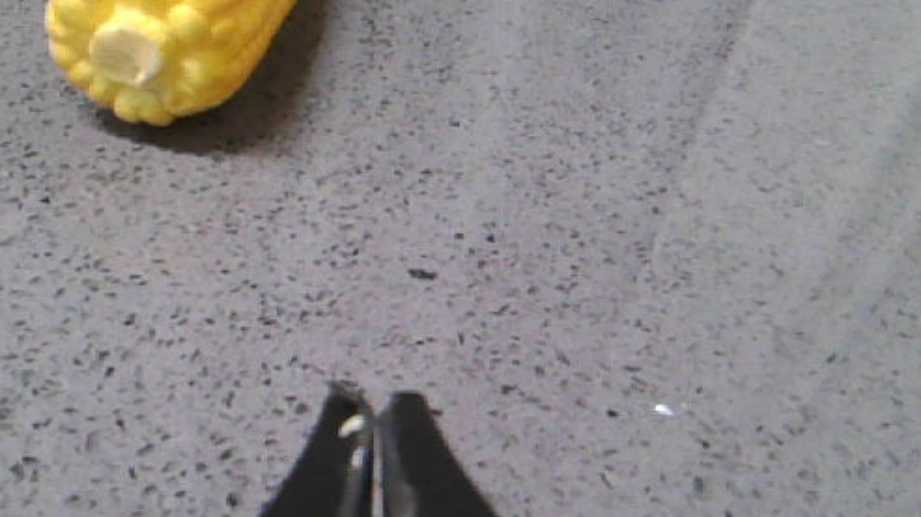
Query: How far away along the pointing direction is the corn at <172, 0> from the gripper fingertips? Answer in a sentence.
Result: Only counting the approach direction, the corn at <172, 0> is forward of the fingertip plane by 10.8 centimetres.
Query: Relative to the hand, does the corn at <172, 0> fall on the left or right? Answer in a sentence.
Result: Relative to the end effector, the corn at <172, 0> falls on the left.
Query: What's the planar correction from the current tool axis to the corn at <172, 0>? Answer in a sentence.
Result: Aligning the claw with the corn at <172, 0> in the end effector's frame takes 4.5 centimetres left and 4.2 centimetres up.
